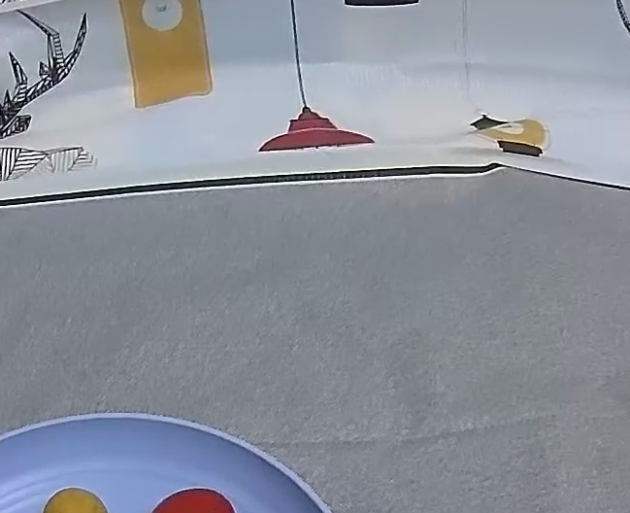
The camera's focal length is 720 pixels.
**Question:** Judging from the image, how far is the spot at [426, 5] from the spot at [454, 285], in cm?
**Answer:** Straight line: 26.7 centimeters.

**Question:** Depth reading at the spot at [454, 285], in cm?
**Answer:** Close to 39.5 centimeters.

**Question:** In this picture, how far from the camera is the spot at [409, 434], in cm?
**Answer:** About 31.3 centimeters from the camera.

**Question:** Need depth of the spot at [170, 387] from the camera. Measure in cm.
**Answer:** Looks like 33.3 centimeters.

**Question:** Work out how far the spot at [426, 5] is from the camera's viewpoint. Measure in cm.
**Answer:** It's roughly 55.2 centimeters from the lens.

